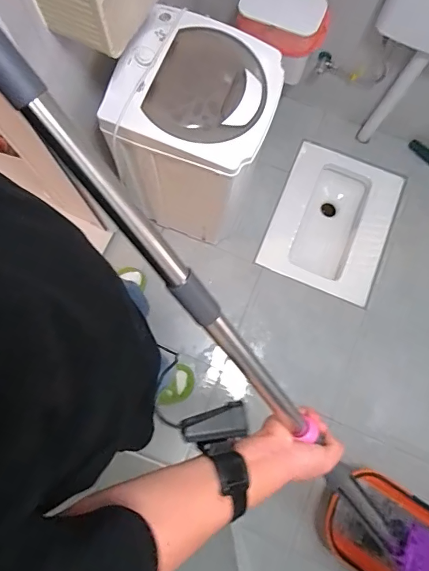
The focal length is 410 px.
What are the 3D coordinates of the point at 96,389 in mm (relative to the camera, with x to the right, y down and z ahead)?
(-115, 100, 409)

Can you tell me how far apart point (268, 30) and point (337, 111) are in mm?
491

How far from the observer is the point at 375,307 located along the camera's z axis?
1457 millimetres

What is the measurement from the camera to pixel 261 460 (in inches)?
18.88

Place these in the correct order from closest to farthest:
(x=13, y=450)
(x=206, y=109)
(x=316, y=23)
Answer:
(x=13, y=450) → (x=206, y=109) → (x=316, y=23)

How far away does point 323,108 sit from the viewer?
5.063ft

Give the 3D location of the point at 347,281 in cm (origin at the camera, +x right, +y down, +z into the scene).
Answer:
(48.4, -2.3, 149.5)

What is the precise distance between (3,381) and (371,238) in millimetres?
1432

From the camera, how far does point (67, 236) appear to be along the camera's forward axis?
0.422m

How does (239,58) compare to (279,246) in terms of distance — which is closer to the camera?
(239,58)

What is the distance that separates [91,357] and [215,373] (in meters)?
1.020

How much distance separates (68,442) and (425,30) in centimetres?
129.8

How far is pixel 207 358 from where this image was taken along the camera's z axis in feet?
4.636

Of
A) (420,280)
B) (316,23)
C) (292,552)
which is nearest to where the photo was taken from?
(316,23)

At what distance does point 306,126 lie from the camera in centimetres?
157.5

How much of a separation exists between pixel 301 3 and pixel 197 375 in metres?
1.198

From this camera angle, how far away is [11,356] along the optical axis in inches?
15.02

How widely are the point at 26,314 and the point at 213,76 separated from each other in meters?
0.783

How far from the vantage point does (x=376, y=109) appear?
56.87 inches

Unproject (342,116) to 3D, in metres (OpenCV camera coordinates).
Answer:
(0.501, -0.665, 1.536)

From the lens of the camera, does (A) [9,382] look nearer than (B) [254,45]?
Yes

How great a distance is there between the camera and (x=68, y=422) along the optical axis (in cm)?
38.0

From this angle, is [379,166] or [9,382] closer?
[9,382]
